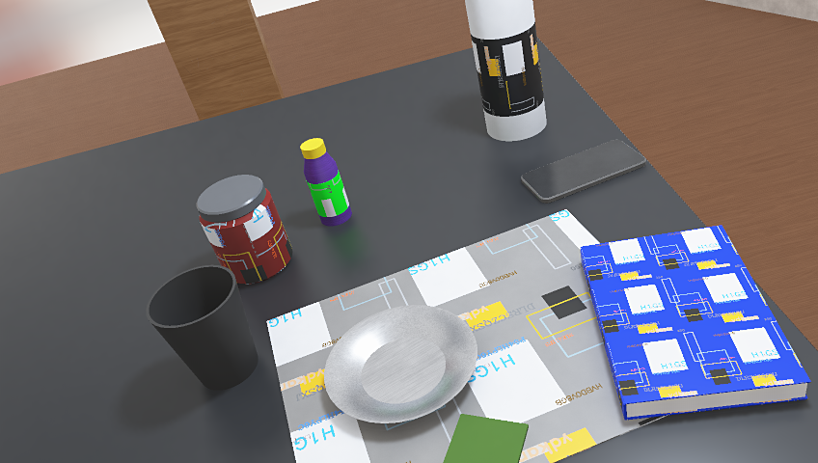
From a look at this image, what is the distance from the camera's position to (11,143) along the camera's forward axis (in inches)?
153.53

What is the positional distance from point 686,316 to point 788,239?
61.23 inches

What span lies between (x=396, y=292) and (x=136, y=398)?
301 mm

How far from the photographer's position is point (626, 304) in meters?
0.67

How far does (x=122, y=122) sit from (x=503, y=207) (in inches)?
133.31

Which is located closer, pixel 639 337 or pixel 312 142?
pixel 639 337

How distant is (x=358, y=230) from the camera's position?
91.1 centimetres

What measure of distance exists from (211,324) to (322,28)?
3.91 metres

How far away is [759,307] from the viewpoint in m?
0.63

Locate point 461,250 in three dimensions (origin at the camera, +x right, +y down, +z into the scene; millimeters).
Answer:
(62, 22, 828)

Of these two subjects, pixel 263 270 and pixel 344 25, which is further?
pixel 344 25

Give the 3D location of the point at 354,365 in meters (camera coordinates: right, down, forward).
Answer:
(-0.055, 0.134, 0.703)

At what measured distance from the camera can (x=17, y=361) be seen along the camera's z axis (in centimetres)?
84.5

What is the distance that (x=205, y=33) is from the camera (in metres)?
2.61

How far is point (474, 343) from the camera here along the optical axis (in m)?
0.68

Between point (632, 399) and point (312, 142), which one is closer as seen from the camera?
point (632, 399)

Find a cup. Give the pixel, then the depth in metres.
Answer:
[209,337], 0.676 metres

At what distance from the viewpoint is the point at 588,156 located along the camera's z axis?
917 mm

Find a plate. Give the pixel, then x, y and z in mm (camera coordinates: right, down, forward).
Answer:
[400, 364], at (-8, 132, 696)
